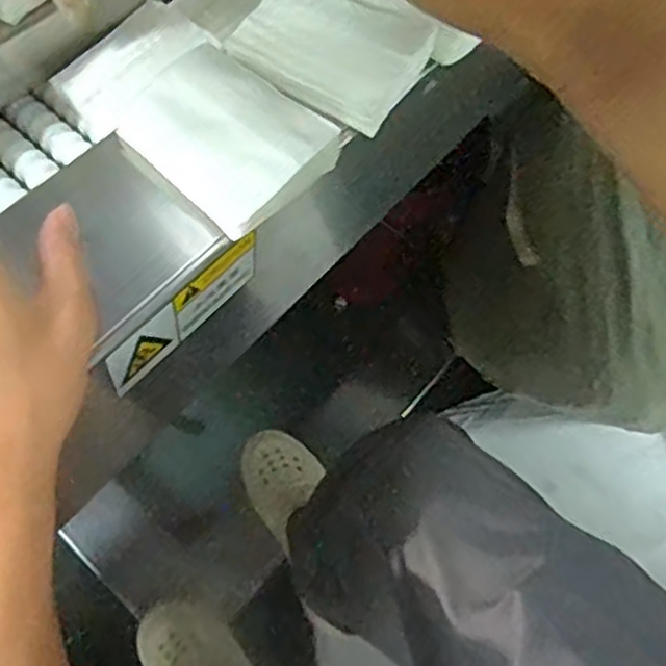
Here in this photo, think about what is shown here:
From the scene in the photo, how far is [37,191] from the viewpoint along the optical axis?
0.46 meters

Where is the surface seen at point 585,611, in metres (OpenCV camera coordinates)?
(0.162, 0.179, 0.531)

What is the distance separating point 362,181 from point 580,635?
0.78 metres

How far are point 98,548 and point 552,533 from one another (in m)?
0.70

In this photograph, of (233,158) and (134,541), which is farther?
(134,541)

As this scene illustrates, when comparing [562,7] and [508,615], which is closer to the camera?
[562,7]

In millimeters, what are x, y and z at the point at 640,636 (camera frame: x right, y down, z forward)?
(196, 193, 531)

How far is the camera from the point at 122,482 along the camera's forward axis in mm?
1132

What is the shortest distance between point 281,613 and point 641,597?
669mm

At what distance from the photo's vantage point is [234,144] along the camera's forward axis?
1.231ft

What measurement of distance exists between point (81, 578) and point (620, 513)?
33.52 inches

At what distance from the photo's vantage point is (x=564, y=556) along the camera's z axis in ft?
1.82

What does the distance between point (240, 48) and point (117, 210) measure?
0.14m

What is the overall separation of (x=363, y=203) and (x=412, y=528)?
0.70m

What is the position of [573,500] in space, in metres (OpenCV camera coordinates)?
(0.393, 0.270, 1.327)

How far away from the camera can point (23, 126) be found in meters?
0.48

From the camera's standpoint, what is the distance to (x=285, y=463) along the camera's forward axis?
3.505 ft

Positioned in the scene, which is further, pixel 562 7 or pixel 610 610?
pixel 610 610

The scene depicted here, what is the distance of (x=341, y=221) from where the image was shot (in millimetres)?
1201

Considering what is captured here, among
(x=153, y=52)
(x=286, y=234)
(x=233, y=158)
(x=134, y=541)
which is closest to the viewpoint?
(x=233, y=158)

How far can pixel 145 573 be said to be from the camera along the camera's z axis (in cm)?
107.0

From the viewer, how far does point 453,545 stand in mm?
556

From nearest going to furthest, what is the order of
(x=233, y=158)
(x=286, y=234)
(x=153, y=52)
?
(x=233, y=158) → (x=153, y=52) → (x=286, y=234)
